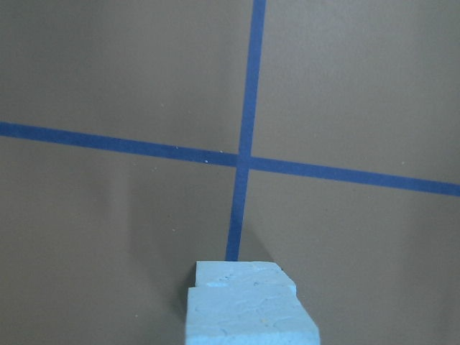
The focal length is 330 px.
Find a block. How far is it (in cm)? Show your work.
Location: (213, 273)
Edges: (196, 271), (290, 279)
Size in the image = √((290 - 196)² + (279 - 271)²) = 94 px
True size ≈ 6.4 cm
Distance = focal length × true size / size in the image = 330 × 6.4 / 94 = 22.5 cm
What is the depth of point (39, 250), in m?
0.24
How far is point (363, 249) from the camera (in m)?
0.27
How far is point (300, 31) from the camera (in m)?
0.26
